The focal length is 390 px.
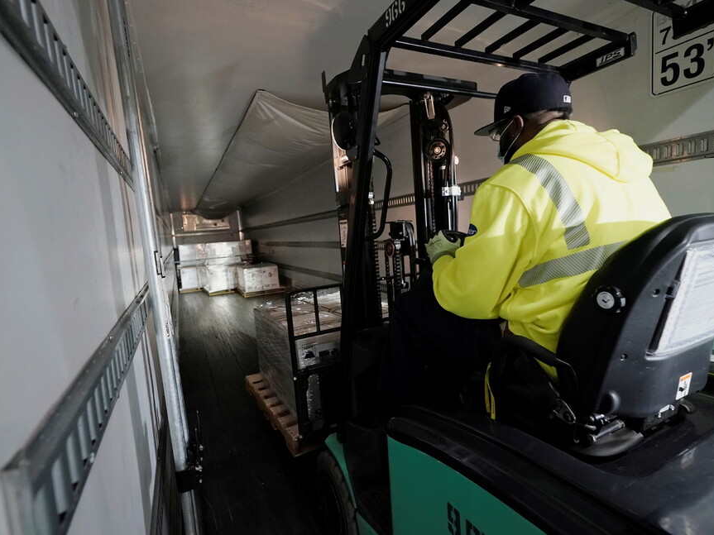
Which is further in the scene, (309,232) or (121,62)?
(309,232)

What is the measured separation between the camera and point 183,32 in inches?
119

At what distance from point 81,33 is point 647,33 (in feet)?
10.8

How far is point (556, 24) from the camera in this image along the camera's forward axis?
1.60 metres

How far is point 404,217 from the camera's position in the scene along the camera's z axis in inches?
226

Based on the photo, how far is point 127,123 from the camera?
1588mm

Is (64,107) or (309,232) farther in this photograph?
(309,232)

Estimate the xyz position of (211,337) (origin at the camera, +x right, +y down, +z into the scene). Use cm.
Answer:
(-241, 116, 655)

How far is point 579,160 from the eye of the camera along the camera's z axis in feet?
3.98

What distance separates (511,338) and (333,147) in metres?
1.95

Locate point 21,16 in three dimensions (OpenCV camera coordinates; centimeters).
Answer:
(-53, -40, 64)

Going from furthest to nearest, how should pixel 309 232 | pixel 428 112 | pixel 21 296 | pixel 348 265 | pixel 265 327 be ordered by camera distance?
pixel 309 232 → pixel 265 327 → pixel 428 112 → pixel 348 265 → pixel 21 296

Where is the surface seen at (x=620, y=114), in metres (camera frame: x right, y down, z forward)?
(1.99, -1.15, 2.85)

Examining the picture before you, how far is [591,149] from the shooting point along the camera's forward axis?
1.21 metres

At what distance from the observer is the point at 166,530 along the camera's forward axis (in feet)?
5.48

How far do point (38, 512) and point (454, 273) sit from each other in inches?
49.1

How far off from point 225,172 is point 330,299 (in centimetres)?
611

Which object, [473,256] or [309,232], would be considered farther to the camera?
[309,232]

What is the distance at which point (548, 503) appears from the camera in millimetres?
972

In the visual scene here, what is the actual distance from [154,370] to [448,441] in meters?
1.79

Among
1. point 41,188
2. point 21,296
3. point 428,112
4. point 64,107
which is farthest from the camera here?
point 428,112

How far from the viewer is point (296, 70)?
378 cm

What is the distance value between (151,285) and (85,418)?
877 mm
